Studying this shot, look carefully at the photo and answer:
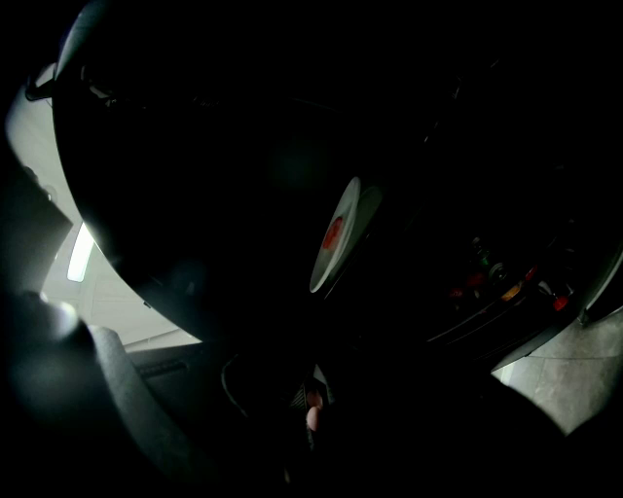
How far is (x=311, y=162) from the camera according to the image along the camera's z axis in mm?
254
